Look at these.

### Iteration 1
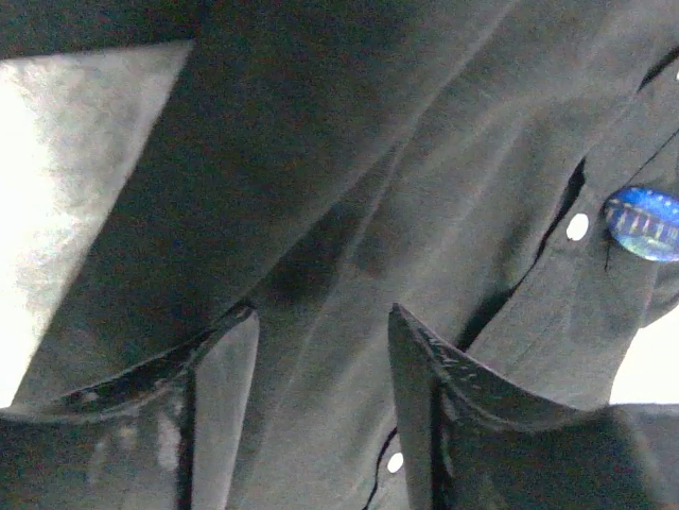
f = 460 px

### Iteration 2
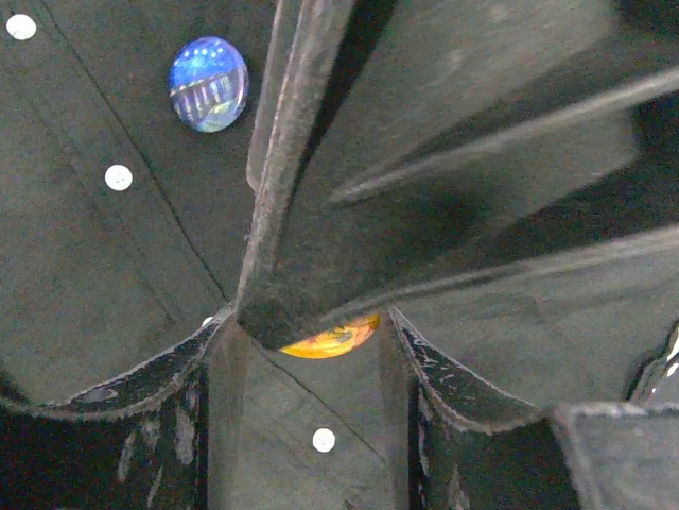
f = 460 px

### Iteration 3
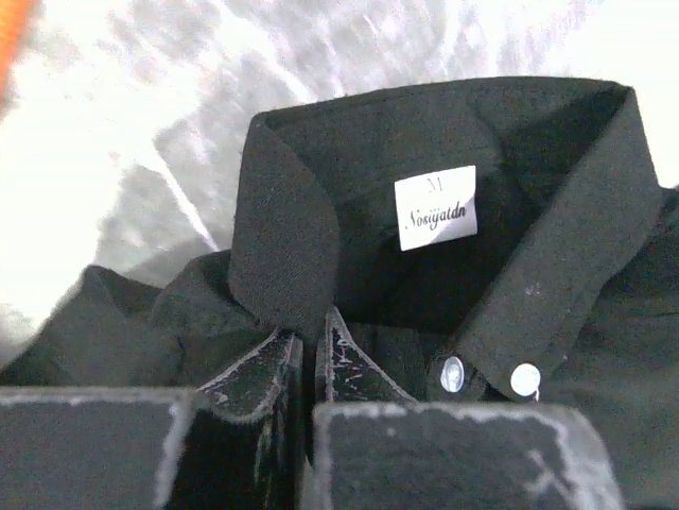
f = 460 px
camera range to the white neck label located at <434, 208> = 173 millimetres
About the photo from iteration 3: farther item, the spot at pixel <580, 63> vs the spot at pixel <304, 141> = The spot at pixel <580, 63>
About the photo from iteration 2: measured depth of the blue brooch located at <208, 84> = 218 millimetres
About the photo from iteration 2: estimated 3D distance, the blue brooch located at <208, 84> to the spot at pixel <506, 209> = 186 millimetres
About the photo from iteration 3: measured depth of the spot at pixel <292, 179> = 127 millimetres
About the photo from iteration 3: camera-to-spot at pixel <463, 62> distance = 272 millimetres
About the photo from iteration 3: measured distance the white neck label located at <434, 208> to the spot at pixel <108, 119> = 192 millimetres
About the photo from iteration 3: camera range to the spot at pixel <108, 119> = 253 millimetres
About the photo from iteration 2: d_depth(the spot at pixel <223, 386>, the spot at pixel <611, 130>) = 24 millimetres
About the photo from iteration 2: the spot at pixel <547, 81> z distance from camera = 61 millimetres
